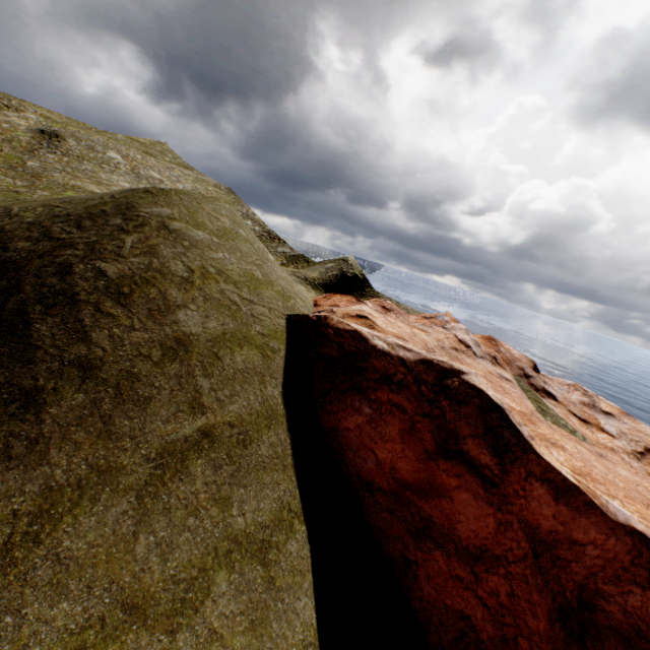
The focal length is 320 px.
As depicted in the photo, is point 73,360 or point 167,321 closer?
point 73,360

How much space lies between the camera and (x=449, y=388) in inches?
560

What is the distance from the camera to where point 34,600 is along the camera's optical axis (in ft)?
25.3

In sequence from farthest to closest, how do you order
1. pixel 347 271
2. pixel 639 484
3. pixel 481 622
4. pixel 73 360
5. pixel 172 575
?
pixel 347 271 > pixel 639 484 > pixel 481 622 > pixel 73 360 > pixel 172 575

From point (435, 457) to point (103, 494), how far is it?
472 inches

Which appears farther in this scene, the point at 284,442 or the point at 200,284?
the point at 200,284

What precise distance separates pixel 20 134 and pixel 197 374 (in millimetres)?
41891

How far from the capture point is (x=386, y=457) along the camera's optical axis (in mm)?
14117

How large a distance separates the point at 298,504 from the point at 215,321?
27.2 feet

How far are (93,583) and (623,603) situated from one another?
18.0 meters

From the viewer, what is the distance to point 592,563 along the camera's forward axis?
39.1 ft

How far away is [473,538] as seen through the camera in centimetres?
1262

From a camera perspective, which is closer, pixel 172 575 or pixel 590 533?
pixel 172 575

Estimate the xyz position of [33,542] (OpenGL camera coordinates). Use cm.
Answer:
(-741, -553, -825)

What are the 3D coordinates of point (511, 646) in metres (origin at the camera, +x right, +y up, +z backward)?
(6.40, -11.03, -11.16)

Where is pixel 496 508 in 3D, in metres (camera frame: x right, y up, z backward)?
(6.64, -7.11, -12.61)

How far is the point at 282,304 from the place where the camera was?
18.5m

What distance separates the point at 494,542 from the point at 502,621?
238cm

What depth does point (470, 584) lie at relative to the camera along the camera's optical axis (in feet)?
40.2

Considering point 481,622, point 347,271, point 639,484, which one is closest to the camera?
point 481,622

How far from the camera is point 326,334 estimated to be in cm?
1655

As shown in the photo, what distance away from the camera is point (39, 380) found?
10344 mm

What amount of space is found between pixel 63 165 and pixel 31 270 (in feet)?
89.3
